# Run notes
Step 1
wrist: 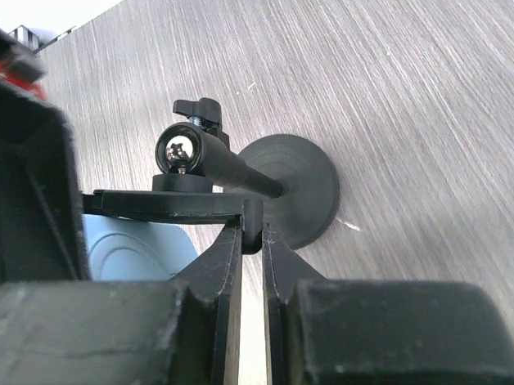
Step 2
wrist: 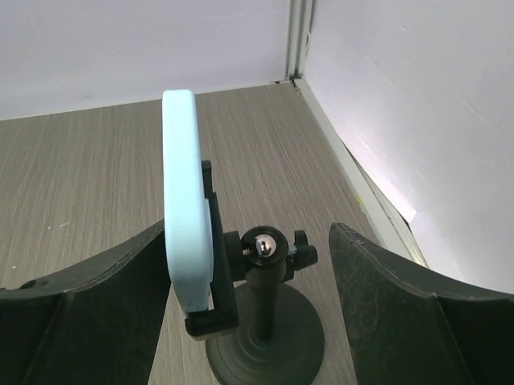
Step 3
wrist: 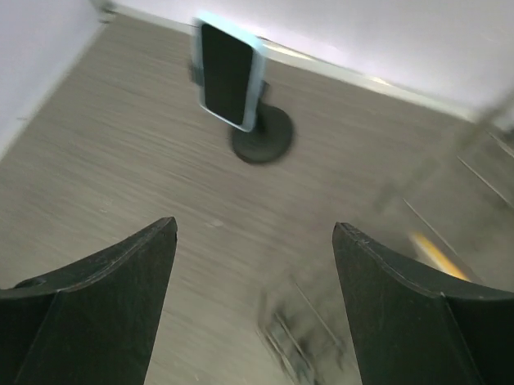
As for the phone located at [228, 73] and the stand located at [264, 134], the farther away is the stand.
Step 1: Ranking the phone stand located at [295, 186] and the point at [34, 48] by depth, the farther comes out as the point at [34, 48].
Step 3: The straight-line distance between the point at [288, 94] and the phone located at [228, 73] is 219 millimeters.
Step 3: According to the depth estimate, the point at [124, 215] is 519 millimeters from the camera.
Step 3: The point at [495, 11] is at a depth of 417 millimeters.
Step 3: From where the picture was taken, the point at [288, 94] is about 571 millimeters away.
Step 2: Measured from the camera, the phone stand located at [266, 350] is 295 millimeters away.
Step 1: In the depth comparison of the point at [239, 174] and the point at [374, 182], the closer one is the point at [239, 174].
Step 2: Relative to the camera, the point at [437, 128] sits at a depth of 324 millimeters.
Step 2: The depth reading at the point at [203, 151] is 477 millimeters.
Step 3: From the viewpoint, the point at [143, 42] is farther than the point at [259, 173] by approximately 123 millimeters.
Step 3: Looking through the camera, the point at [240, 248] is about 483 millimeters away.
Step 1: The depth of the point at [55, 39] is 532 millimeters.
